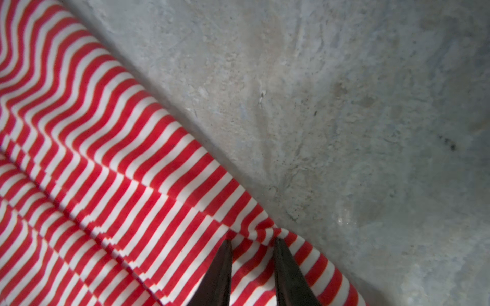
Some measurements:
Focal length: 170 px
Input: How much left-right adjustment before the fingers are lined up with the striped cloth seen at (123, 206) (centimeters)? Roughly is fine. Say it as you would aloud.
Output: left seven centimetres
